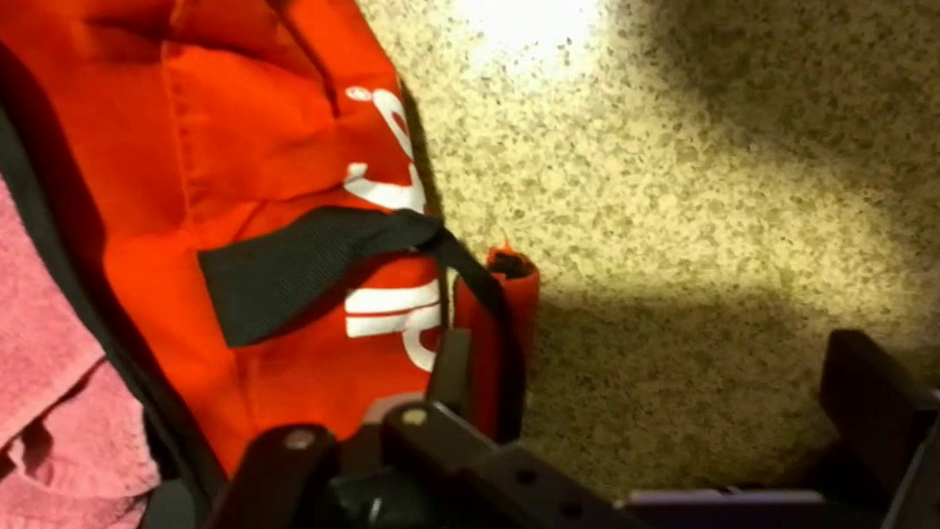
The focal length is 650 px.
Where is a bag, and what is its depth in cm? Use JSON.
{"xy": [183, 88], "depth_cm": 19.6}
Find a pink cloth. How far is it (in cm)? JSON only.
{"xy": [61, 477], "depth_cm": 28.7}
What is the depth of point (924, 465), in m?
0.10
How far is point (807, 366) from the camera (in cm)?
32.5
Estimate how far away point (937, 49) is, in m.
0.29
